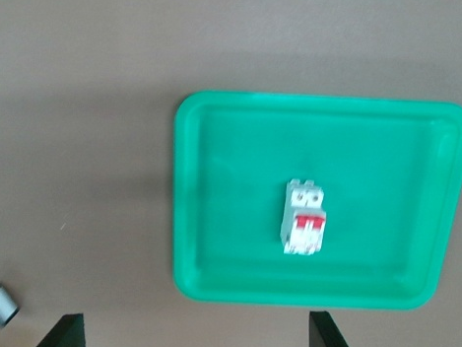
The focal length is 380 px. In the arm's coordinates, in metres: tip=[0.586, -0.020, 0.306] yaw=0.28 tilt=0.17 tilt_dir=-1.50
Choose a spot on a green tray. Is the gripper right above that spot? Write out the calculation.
Green tray: pixel (387, 159)
Spot straight below the gripper: (219, 158)
Offset right in the picture ≈ 0.202 m
Offset up in the picture ≈ -0.001 m
Picture right, in the arm's axes = (cos(yaw), sin(yaw)) = (cos(0.28), sin(0.28)) = (0.961, 0.276)
Picture up, in the arm's axes = (-sin(yaw), cos(yaw)) = (-0.276, 0.961)
Move = offset right × picture right + offset up × picture up = 0.202 × (0.961, 0.276) + (-0.001) × (-0.276, 0.961) = (0.194, 0.055) m
Goal = tip + move = (0.586, -0.020) + (0.194, 0.055) = (0.780, 0.035) m
Length of the move = √(0.194² + 0.055²) = 0.202 m
Lined up (within 0.02 m)? 0.202 ≥ 0.02, so no
